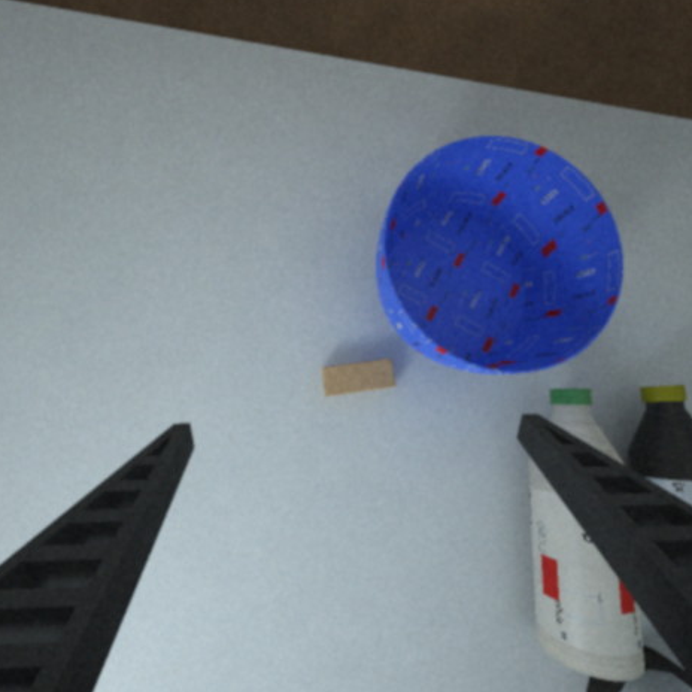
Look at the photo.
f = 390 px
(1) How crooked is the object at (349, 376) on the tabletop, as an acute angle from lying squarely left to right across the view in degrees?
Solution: 9°.
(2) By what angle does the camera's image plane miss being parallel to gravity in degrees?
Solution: 79°.
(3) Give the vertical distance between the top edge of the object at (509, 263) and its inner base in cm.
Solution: 9 centimetres.
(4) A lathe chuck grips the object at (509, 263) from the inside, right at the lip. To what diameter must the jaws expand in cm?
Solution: 17 centimetres.
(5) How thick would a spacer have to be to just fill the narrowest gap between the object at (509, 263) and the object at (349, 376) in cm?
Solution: 2 centimetres.
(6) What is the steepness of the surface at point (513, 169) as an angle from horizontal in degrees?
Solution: 83°.
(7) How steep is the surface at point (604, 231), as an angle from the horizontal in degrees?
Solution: 88°.
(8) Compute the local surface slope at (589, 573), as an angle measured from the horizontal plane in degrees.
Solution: 28°.
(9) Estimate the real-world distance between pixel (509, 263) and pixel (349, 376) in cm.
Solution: 19 centimetres.
